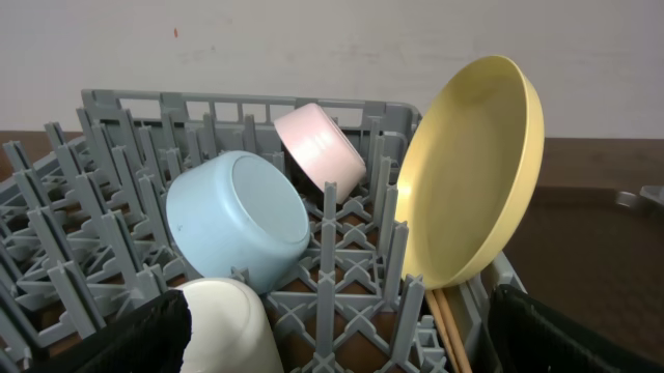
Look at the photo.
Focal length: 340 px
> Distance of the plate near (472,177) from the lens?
around 282 mm
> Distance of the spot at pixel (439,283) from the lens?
around 233 mm
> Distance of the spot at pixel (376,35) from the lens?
around 540 mm
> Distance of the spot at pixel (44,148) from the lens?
around 527 mm
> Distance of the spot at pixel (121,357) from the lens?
around 70 mm
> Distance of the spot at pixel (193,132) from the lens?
around 430 mm
